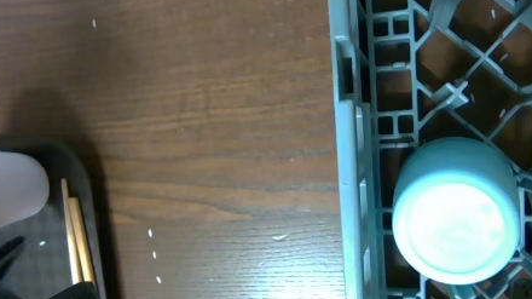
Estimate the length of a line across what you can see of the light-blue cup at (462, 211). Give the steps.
Physical size ≈ 5.5 cm
Opposite edges: (393, 211), (519, 211)
Size in the image = 519 - 393 = 126 px
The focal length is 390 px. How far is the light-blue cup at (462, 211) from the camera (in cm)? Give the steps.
Distance from the camera = focal length * physical size / size in the image = 390 * 5.5 / 126 = 17.0 cm
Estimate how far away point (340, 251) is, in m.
0.304
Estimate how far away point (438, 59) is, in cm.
27.3
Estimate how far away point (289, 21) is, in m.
0.296
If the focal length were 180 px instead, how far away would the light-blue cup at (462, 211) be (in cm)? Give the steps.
Distance from the camera = focal length * physical size / size in the image = 180 * 5.5 / 126 = 7.9 cm
